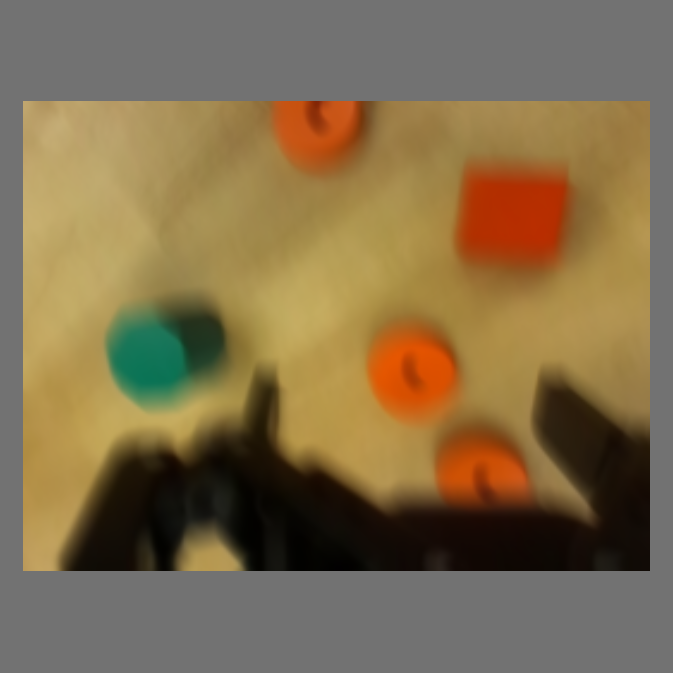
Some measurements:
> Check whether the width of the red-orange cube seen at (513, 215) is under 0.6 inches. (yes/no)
no
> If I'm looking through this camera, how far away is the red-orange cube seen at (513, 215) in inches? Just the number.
6.3
